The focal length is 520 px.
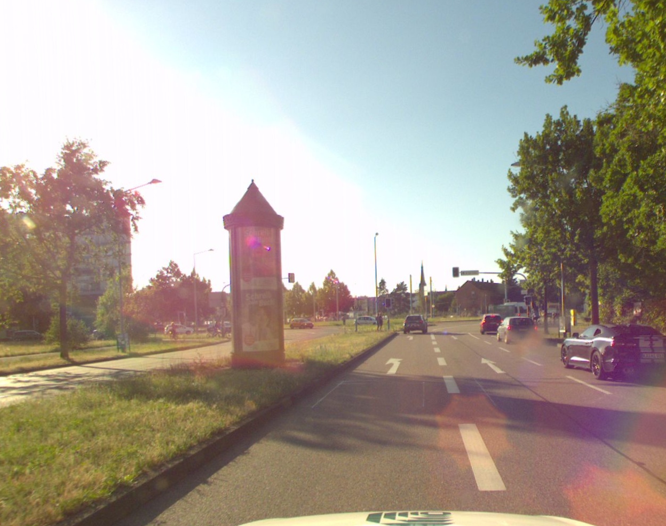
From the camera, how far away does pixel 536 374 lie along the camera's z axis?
496 inches

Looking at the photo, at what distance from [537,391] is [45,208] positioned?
24.5m

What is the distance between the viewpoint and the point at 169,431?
21.1ft

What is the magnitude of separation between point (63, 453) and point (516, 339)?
80.6ft

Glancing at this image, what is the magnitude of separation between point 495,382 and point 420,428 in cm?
513

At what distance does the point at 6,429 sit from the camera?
6830 mm

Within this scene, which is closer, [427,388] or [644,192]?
[427,388]

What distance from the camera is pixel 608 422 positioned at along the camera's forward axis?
6.72 meters

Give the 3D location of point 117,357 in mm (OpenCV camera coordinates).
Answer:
(-11472, 5168, 29721)

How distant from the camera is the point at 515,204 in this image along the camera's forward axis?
24.3 meters

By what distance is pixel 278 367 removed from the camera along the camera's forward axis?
42.9 feet

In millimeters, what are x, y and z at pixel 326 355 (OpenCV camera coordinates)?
(-105, 3104, 17556)

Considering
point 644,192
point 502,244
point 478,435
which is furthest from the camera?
point 502,244

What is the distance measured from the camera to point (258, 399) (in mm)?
8519

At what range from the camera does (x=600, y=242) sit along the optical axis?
23.7 metres

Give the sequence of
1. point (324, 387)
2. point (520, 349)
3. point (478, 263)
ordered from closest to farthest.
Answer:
point (324, 387)
point (520, 349)
point (478, 263)

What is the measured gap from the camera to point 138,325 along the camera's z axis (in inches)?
1882

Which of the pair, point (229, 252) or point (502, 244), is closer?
point (229, 252)

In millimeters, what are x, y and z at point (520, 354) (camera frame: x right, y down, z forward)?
(7445, 3538, 19324)

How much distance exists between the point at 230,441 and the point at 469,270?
45.2 m

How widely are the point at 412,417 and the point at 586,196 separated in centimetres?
1738

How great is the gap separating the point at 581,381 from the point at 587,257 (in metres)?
13.4

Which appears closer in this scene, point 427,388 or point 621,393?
point 621,393
